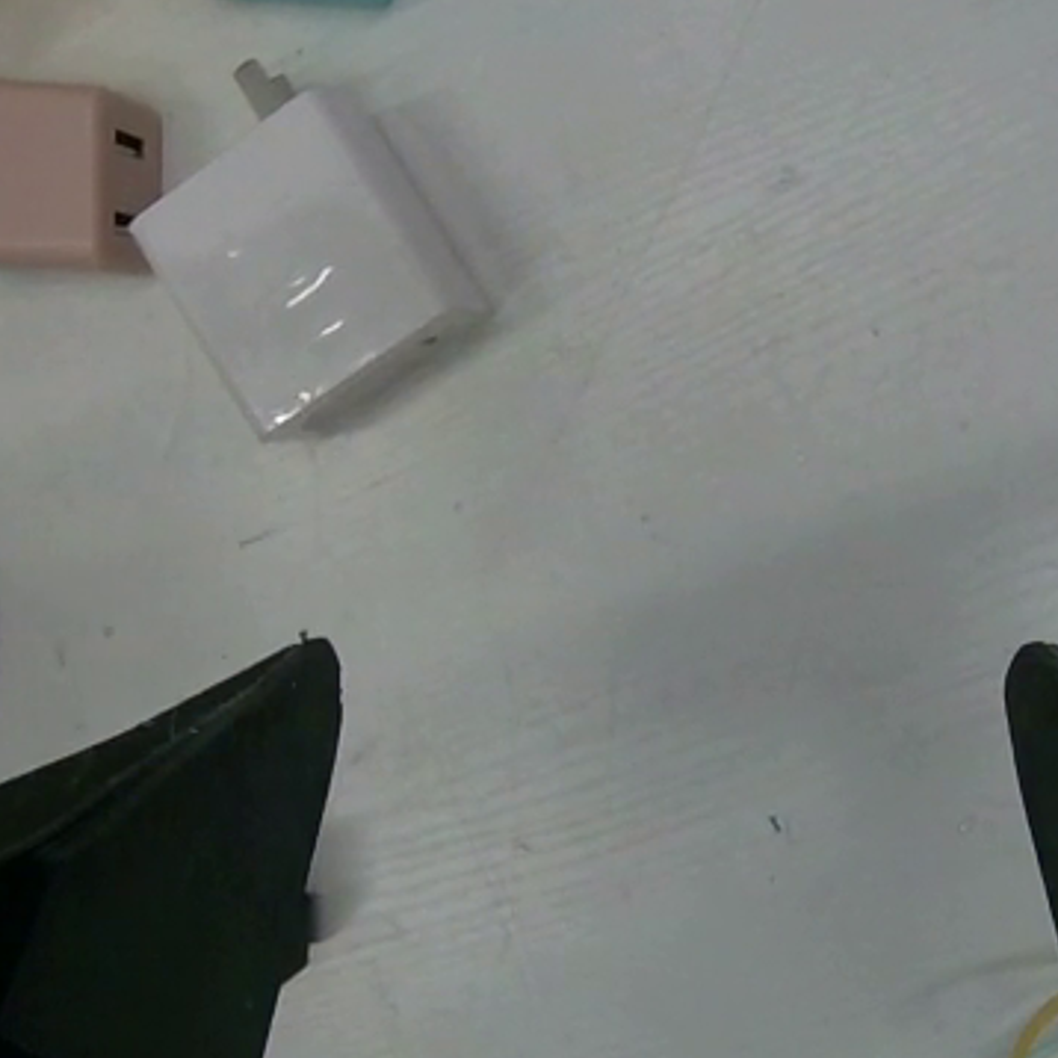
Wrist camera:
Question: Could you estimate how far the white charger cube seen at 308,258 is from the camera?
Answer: 0.242 meters

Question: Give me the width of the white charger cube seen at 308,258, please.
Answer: 0.056 meters

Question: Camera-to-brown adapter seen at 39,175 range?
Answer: 0.252 meters

